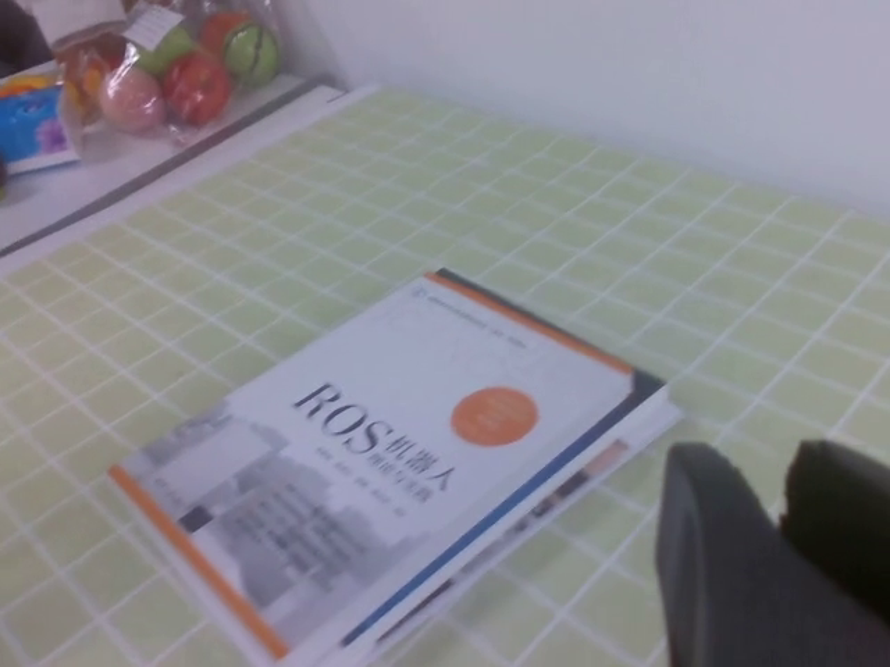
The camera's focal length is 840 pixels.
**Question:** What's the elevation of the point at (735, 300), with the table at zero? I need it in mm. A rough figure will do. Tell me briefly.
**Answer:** Its height is 0 mm.

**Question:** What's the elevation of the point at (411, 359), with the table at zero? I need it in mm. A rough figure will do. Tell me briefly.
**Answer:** Its height is 36 mm.

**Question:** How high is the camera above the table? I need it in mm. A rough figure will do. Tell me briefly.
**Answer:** The camera is at 371 mm.

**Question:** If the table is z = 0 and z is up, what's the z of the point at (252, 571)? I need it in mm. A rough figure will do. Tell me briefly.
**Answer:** Its height is 35 mm.

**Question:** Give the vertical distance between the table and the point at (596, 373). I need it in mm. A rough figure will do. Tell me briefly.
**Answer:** It's 36 mm up.

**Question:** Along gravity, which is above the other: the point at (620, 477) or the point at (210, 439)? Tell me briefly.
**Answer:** It's the point at (210, 439).

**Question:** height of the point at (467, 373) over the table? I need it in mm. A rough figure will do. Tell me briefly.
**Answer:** Its height is 36 mm.

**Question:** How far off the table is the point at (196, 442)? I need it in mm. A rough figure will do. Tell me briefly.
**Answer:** It's 37 mm up.

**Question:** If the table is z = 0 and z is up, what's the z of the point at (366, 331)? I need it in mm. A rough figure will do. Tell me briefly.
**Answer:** Its height is 36 mm.

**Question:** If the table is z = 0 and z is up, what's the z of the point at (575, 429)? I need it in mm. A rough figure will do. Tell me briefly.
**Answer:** Its height is 30 mm.

